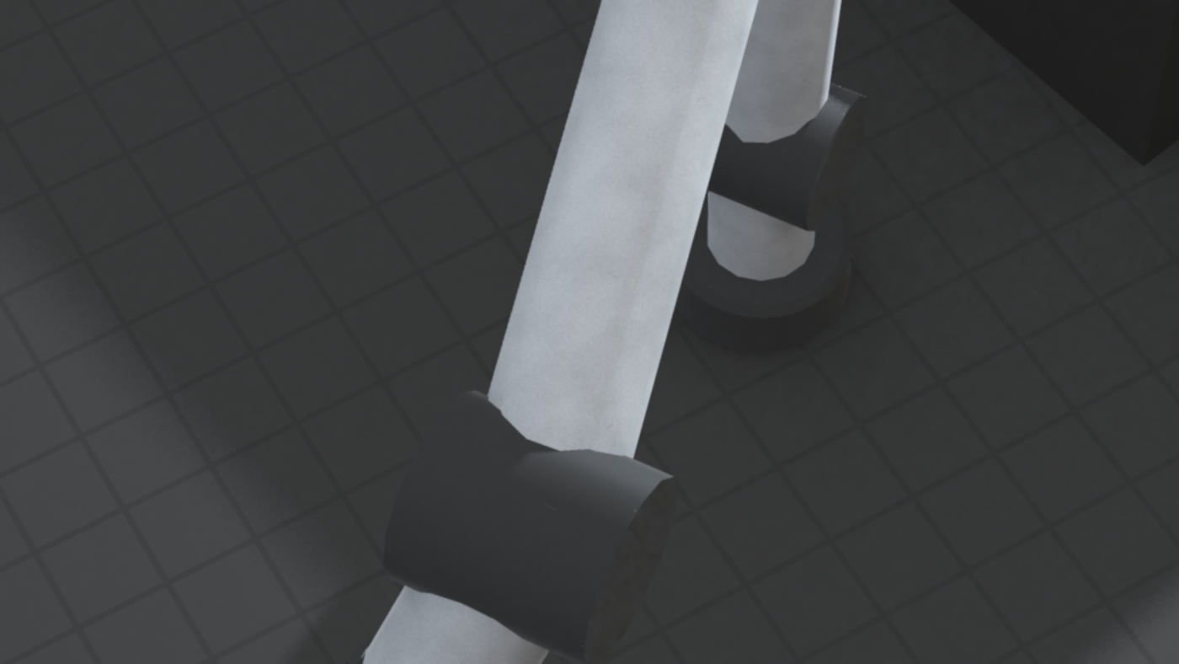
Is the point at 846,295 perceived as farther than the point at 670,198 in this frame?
Yes

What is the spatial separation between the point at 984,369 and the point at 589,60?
1.597ft

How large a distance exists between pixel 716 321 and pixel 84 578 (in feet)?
0.950

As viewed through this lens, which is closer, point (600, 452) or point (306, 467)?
point (600, 452)

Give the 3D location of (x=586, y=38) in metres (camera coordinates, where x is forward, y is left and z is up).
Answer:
(1.588, 0.001, 0.136)

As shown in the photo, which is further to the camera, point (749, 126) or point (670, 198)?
point (749, 126)

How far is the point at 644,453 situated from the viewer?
4.816 ft

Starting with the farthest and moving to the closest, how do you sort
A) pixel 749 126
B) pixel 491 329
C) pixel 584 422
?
pixel 491 329
pixel 749 126
pixel 584 422

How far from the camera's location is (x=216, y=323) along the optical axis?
150.6cm

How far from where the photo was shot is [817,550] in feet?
4.729

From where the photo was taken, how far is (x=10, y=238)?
1.532 m

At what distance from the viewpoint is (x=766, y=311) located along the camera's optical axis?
1.467 meters

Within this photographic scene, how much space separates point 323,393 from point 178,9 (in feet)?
0.735

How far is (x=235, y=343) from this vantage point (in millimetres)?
1501

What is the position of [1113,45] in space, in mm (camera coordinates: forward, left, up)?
(1505, -230, 126)

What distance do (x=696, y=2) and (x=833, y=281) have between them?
0.451m

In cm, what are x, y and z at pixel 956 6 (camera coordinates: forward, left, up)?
(159.5, -17.0, 15.1)

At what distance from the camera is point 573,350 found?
100.1 cm

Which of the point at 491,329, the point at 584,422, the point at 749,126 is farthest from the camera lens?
the point at 491,329

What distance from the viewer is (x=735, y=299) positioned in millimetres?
1468

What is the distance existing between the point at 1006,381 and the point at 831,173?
0.459 ft

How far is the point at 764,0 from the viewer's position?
133.0 centimetres

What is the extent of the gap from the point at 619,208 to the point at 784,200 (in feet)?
1.285
